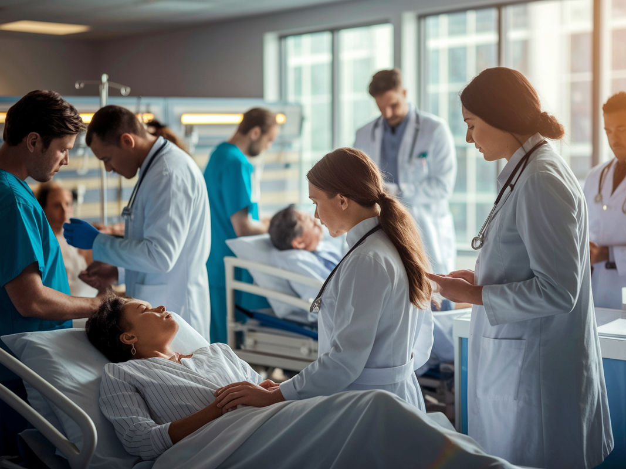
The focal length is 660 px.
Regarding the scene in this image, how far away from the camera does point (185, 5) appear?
565 centimetres

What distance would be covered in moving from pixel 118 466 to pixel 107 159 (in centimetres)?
129

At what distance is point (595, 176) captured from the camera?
119 inches

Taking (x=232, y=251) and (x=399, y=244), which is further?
(x=232, y=251)

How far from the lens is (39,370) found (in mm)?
1926

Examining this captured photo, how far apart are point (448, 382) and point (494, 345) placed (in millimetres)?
1292

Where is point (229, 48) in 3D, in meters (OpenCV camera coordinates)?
(-0.82, -1.82, 6.47)

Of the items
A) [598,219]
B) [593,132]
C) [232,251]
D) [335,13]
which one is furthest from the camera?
[335,13]

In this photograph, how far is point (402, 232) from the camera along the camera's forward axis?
1.75m

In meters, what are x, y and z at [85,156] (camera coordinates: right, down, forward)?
(-1.55, -0.54, 4.55)

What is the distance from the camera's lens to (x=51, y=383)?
6.26ft

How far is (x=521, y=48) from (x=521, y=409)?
3863mm

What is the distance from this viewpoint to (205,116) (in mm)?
5051

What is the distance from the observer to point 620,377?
200cm

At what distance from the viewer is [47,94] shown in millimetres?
2038

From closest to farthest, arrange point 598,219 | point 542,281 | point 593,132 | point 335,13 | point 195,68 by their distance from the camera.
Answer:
point 542,281 < point 598,219 < point 593,132 < point 335,13 < point 195,68

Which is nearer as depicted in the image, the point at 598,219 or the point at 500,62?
the point at 598,219

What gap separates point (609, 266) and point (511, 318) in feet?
4.47

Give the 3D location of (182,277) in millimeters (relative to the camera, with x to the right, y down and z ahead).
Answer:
(-533, 177, 2714)

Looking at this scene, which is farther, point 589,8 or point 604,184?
point 589,8

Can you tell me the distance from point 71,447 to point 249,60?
5204 mm

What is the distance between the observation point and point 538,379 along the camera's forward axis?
65.8 inches

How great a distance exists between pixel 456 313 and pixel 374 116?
333 cm
